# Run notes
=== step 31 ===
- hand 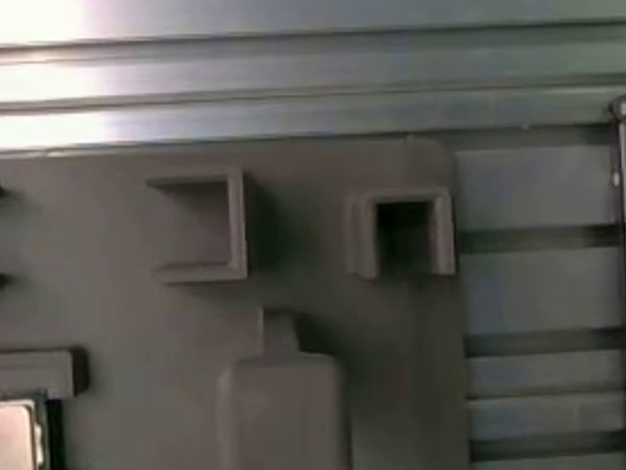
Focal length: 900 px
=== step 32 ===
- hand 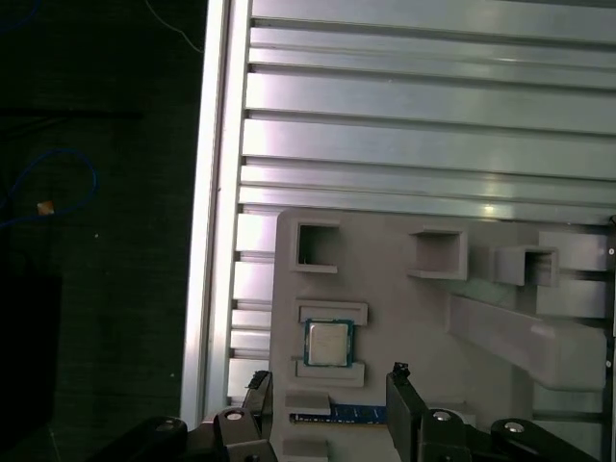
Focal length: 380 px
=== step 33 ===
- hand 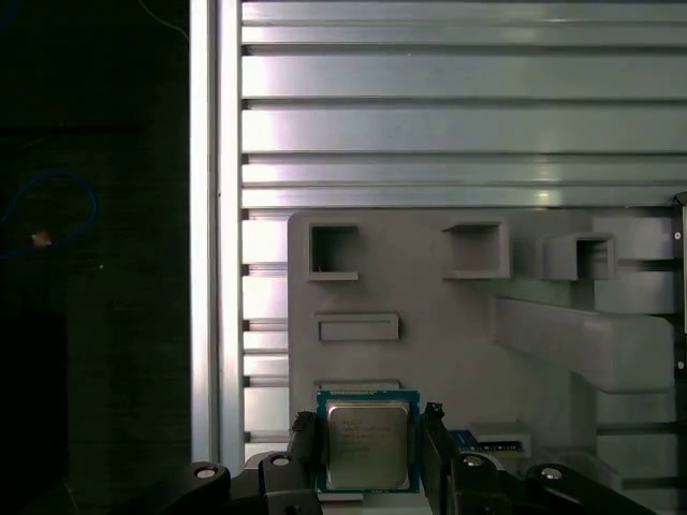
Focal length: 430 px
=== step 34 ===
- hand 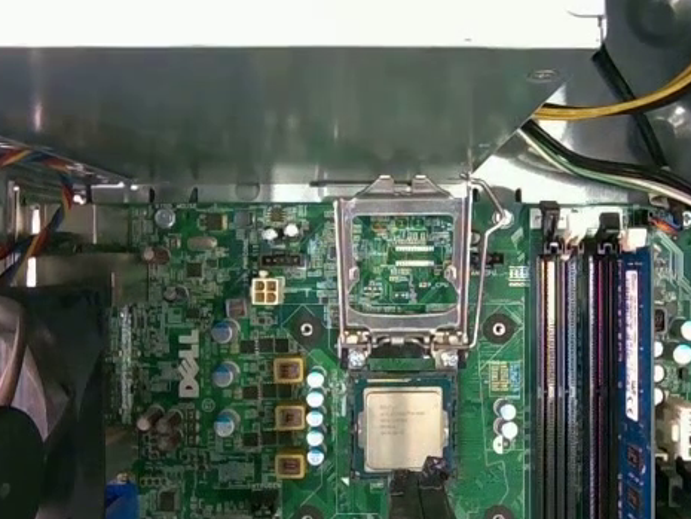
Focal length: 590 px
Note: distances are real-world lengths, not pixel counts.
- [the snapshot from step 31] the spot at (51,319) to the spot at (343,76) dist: 14.4 centimetres.
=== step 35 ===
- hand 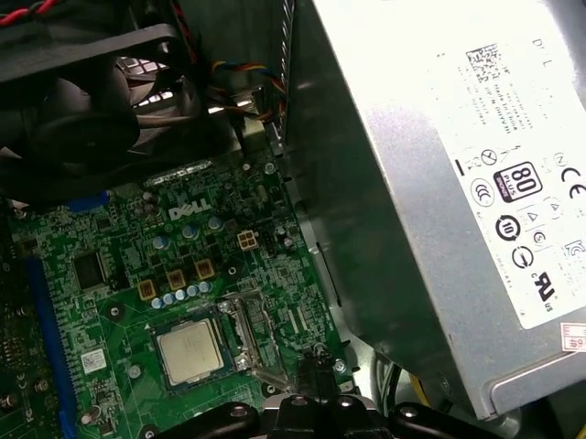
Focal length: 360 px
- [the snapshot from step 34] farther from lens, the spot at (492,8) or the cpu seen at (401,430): The cpu seen at (401,430).
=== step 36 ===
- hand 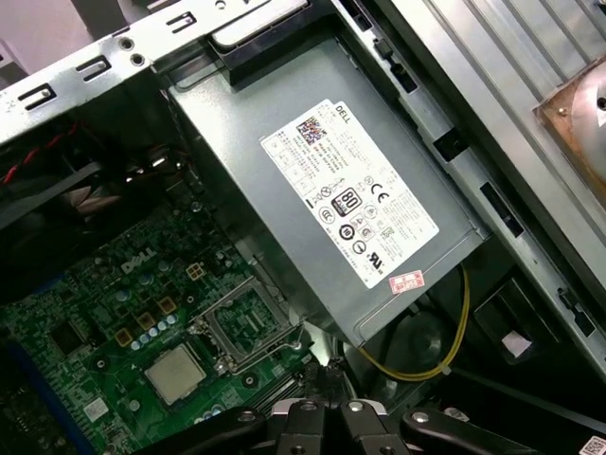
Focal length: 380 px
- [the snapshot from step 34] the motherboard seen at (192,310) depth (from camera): 23.3 centimetres.
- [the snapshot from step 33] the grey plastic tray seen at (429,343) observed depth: 29.9 centimetres.
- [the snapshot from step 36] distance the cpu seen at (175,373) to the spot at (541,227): 24.3 centimetres.
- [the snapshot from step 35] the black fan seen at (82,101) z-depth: 12.1 centimetres.
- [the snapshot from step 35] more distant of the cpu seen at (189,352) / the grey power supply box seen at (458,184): The cpu.
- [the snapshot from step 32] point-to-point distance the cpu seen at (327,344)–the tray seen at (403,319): 6.7 centimetres.
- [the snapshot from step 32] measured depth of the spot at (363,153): 32.3 centimetres.
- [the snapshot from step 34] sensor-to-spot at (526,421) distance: 22.6 centimetres.
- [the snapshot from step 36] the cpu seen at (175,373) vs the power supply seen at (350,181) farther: The cpu.
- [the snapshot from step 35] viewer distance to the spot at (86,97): 12.2 centimetres.
